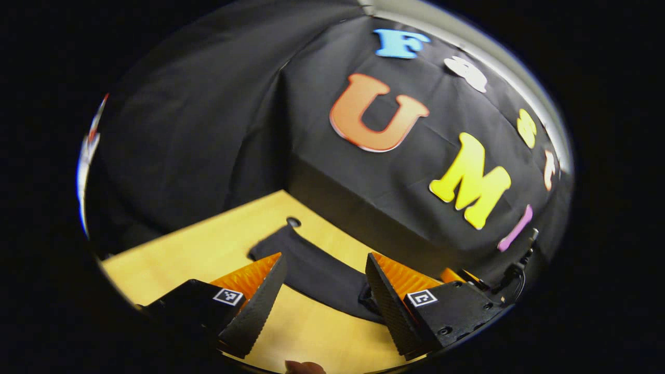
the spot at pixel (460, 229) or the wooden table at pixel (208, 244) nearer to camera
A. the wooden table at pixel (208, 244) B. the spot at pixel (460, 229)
A.
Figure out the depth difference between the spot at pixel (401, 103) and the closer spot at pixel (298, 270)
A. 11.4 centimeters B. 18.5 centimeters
A.
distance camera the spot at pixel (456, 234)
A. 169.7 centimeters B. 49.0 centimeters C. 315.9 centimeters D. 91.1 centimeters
B.
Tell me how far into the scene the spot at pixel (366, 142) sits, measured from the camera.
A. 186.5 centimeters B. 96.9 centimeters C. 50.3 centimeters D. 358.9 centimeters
C.
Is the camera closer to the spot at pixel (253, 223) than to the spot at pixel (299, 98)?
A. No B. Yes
B.
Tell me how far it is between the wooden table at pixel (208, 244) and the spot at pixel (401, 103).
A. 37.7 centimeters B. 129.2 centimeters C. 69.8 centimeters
C.
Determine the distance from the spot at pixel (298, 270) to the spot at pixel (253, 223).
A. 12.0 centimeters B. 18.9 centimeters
B.
